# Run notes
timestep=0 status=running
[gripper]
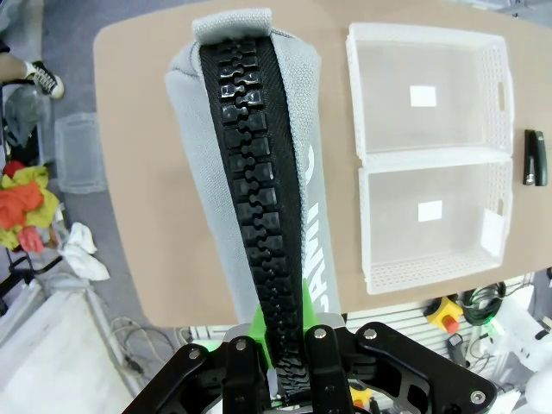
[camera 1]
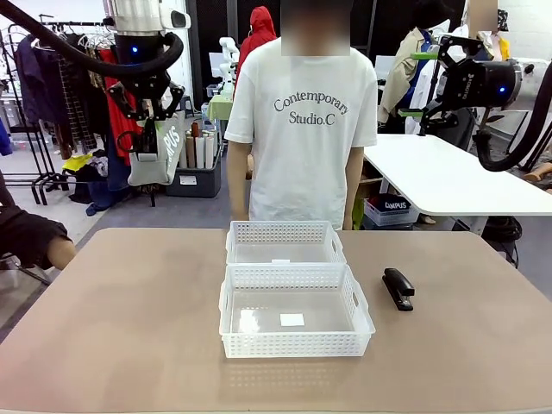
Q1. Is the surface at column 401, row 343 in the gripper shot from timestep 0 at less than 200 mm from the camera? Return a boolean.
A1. true

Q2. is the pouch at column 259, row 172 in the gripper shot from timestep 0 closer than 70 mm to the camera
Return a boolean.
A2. false

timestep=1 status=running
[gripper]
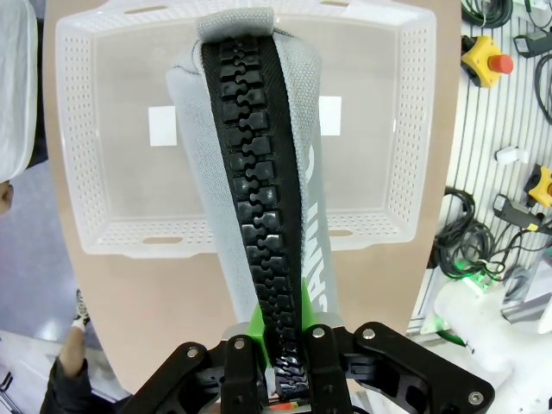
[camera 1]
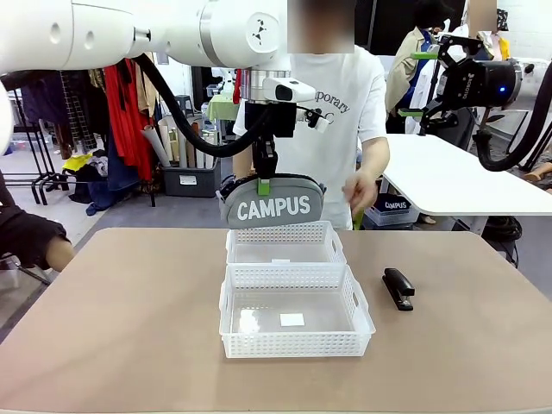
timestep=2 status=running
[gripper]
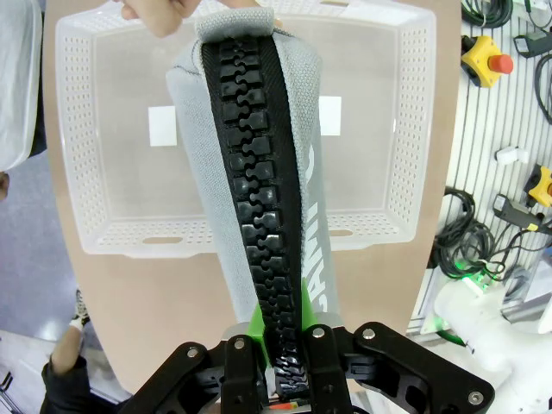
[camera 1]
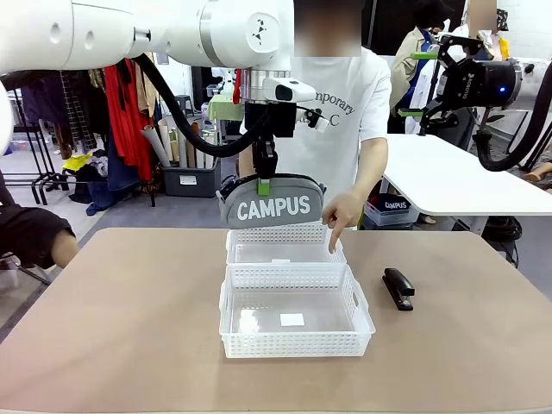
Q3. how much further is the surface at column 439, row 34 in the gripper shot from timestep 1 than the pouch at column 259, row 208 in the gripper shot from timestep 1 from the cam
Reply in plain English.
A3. Depth-wise, the surface at column 439, row 34 in the gripper shot from timestep 1 exceeds the pouch at column 259, row 208 in the gripper shot from timestep 1 by 251 mm.

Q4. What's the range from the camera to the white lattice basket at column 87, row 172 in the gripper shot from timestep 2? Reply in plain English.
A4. The white lattice basket at column 87, row 172 in the gripper shot from timestep 2 has a depth from the camera of 344 mm.

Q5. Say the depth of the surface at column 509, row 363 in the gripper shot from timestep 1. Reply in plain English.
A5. The distance between the camera and the surface at column 509, row 363 in the gripper shot from timestep 1 comes out to 431 mm.

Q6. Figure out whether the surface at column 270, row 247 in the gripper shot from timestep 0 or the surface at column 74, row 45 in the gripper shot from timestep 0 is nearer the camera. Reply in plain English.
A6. When the surface at column 74, row 45 in the gripper shot from timestep 0 and the surface at column 270, row 247 in the gripper shot from timestep 0 are compared by distance to the camera, the closer is the surface at column 270, row 247 in the gripper shot from timestep 0.

